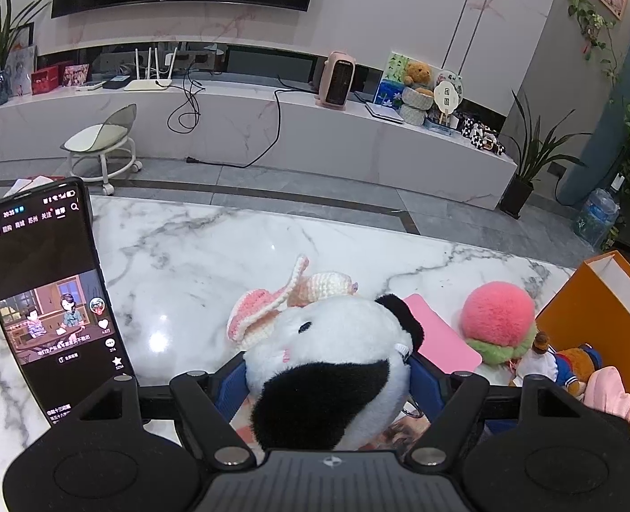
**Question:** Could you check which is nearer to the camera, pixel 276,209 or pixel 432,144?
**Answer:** Pixel 276,209.

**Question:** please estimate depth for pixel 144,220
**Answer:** About 377 millimetres.

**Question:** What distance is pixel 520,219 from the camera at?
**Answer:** About 1698 millimetres.

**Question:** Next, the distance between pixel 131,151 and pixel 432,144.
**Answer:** About 1286 millimetres.

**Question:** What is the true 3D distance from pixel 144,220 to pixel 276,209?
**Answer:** About 818 millimetres.

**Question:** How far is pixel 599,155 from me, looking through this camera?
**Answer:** About 1686 millimetres.

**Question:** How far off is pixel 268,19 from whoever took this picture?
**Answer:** About 1199 millimetres.

